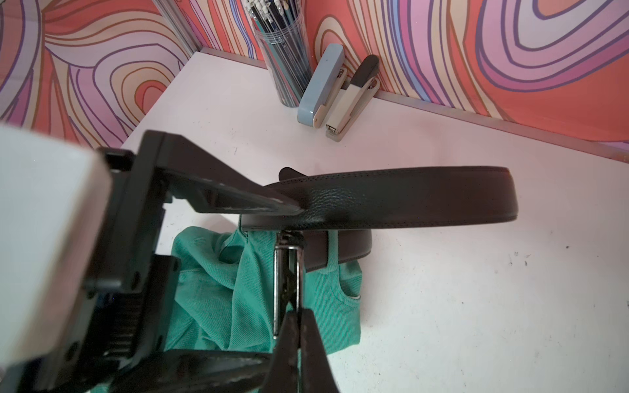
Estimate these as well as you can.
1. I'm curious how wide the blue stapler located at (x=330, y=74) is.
2.5 inches.
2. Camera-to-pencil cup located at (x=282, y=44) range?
14.3 inches.
